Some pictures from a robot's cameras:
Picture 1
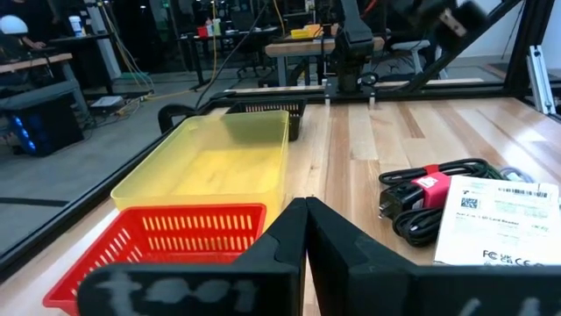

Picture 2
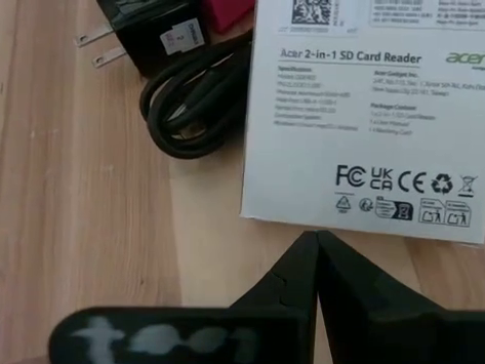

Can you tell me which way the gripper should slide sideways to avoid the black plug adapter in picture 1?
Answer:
left
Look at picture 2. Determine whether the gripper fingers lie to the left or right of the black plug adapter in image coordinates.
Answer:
right
